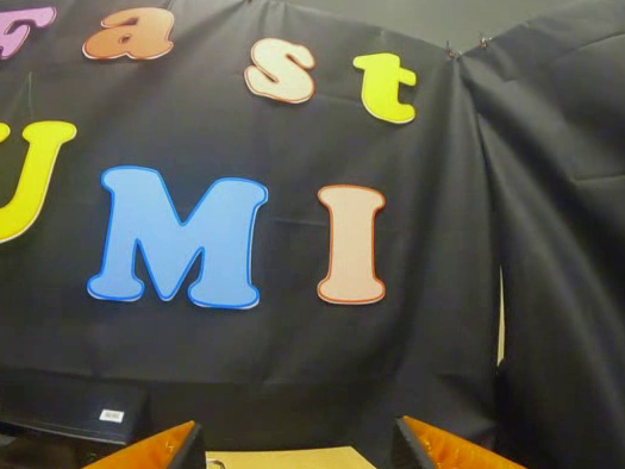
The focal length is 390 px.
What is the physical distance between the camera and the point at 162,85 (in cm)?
79.6

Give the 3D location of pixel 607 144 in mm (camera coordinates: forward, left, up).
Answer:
(702, -717, 269)

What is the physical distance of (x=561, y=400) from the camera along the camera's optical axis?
0.650m

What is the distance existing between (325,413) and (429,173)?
2.337ft

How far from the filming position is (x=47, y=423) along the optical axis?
1.034 ft

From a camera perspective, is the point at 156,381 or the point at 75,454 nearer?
the point at 75,454

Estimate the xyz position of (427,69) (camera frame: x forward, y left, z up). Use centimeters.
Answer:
(110.2, -37.7, 61.5)

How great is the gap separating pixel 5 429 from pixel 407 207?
92.2 cm

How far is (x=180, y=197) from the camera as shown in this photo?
74.7 centimetres

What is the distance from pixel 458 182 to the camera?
0.960 metres

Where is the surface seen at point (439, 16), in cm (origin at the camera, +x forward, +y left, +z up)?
(125.8, -52.2, 102.0)

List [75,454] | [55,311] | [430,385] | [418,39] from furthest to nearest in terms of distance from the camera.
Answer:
1. [418,39]
2. [430,385]
3. [55,311]
4. [75,454]

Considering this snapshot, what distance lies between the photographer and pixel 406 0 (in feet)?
4.041

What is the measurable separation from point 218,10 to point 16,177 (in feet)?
2.478

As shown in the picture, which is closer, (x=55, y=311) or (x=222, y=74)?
(x=55, y=311)

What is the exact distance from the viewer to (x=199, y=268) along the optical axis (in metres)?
0.728

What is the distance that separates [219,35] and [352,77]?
1.276 feet

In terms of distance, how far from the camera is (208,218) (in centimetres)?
75.5

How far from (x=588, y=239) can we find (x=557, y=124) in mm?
358

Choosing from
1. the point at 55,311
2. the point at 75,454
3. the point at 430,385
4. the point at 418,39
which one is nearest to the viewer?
the point at 75,454

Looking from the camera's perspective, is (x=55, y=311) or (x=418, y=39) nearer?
(x=55, y=311)

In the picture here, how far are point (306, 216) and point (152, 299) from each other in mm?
377

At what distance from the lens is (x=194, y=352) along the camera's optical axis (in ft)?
2.242
